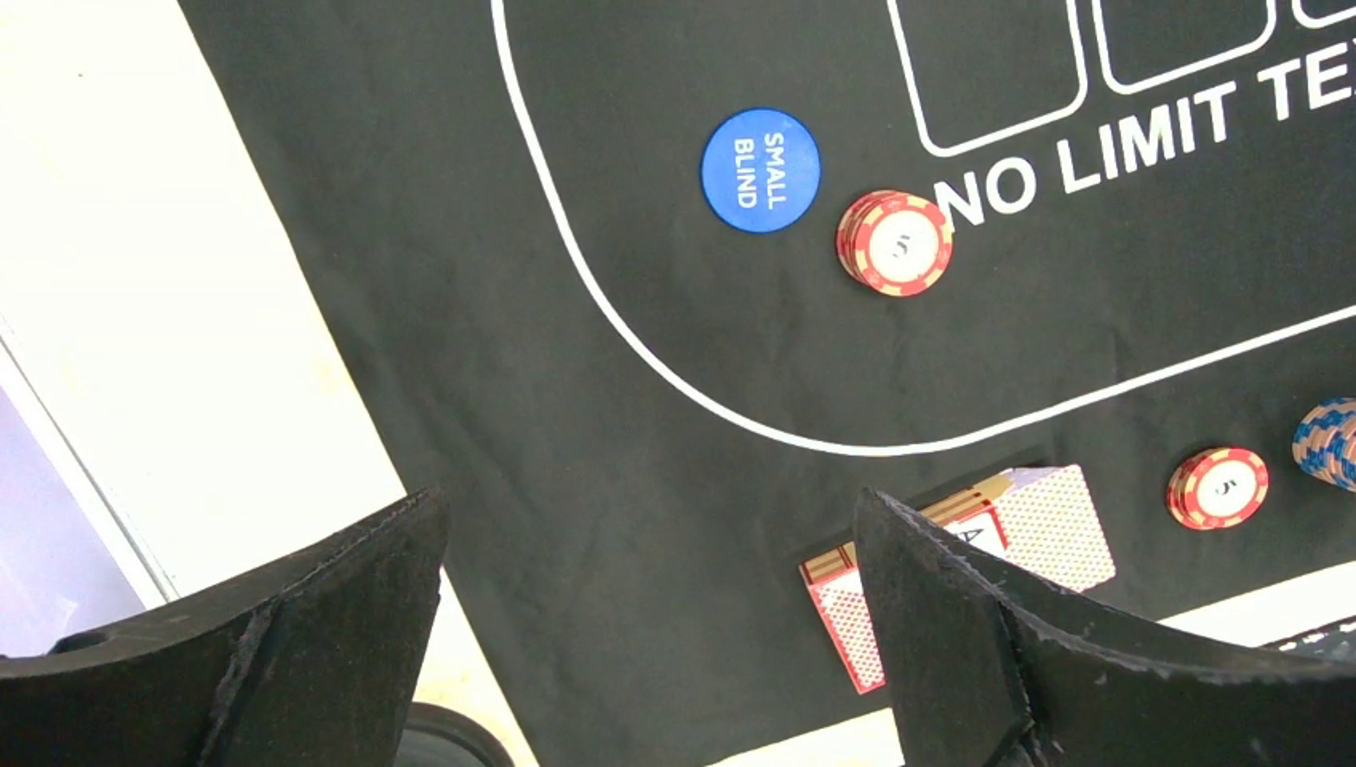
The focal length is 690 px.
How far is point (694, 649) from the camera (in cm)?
33.7
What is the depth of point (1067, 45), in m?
0.275
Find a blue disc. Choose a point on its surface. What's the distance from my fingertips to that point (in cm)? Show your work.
Where the fingertips would meet: pixel (651, 502), depth ≈ 14.8 cm
Blue disc: pixel (760, 163), depth ≈ 27.8 cm
Forward = object depth − fingertip depth = 27.8 − 14.8 = 13.0 cm
Right of the fingertips ≈ 3.7 cm
Down from the fingertips ≈ -11.6 cm
Distance = √(forward² + right² + down²) = √(13.0² + 3.7² + (-11.6)²) = 17.8 cm
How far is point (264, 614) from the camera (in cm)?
8.1
